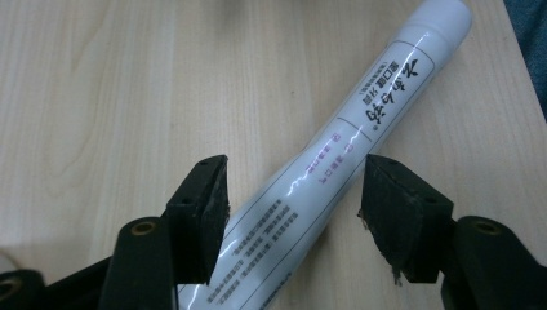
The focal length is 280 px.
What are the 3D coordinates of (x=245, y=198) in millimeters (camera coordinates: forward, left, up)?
(142, 14, -22)

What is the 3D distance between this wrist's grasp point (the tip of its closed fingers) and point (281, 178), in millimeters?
8

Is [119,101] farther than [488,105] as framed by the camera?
Yes

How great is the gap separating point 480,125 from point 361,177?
0.07m

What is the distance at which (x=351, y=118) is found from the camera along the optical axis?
0.12 metres

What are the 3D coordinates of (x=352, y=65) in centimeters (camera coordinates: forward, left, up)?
(15.5, -4.4, 5.0)

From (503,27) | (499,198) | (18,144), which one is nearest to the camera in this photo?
(499,198)

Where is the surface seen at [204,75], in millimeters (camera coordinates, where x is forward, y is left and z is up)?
(166, 41, 47)

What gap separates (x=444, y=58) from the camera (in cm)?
12.2

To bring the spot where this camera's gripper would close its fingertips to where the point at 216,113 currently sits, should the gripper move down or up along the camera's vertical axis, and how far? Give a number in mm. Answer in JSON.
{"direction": "up", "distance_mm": 31}

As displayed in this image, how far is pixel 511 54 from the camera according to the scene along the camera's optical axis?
0.14 m

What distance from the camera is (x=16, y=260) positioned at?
149mm

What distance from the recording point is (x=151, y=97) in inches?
6.56

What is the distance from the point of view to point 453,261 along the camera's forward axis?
6.5 centimetres

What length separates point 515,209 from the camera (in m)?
0.12

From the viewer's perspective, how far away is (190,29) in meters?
0.18

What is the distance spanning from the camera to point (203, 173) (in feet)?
0.28

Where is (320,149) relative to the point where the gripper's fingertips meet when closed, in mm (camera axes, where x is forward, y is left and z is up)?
(2, -10, 10)

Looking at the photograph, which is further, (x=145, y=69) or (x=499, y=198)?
(x=145, y=69)

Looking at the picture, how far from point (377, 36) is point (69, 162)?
192mm

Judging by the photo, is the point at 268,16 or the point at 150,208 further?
the point at 268,16

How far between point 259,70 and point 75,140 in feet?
0.38

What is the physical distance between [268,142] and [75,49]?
14.8 centimetres

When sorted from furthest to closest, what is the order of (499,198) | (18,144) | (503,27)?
(18,144) > (503,27) > (499,198)

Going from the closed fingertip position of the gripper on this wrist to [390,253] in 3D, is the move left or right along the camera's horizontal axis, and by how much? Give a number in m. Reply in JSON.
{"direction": "right", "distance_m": 0.025}
